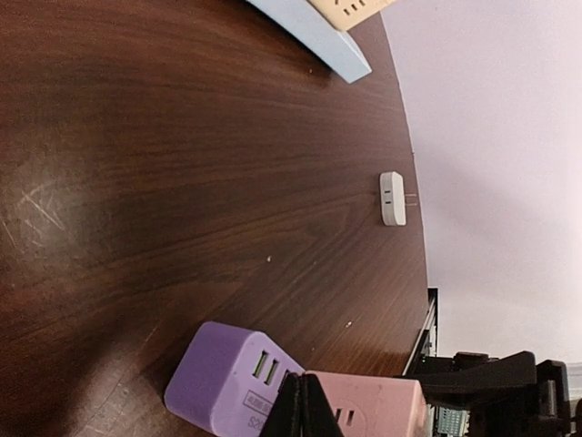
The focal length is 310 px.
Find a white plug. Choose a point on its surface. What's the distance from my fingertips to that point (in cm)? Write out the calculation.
Where the fingertips would meet: at (302, 386), depth ≈ 9.3 cm
White plug: at (393, 199), depth ≈ 34.8 cm
Ahead = object depth − fingertip depth = 34.8 − 9.3 = 25.5 cm
Right of the fingertips ≈ 11.0 cm
Down from the fingertips ≈ -8.5 cm
Distance = √(ahead² + right² + down²) = √(25.5² + 11.0² + (-8.5)²) = 29.0 cm
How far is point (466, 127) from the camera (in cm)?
50.9
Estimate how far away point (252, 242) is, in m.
0.168
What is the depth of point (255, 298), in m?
0.167
